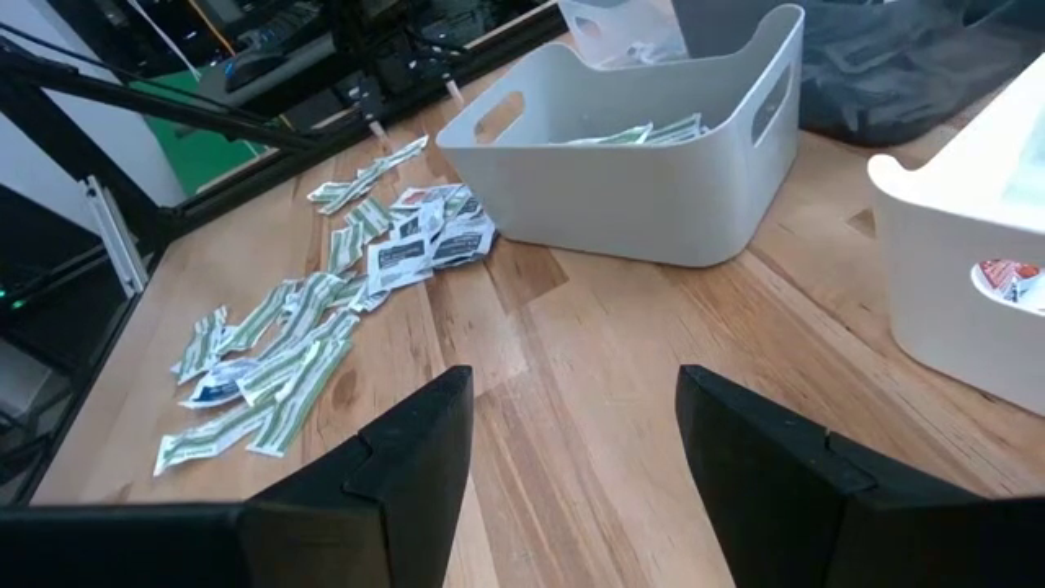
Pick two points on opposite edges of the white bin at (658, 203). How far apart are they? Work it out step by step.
Actual span ≈ 19.5 cm
Opposite edges: (466, 182), (796, 127)
Span in the image = sqrt((796 - 466)^2 + (182 - 127)^2) = 335 px
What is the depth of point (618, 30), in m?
0.51
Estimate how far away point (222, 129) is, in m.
0.63
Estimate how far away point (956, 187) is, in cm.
19.0
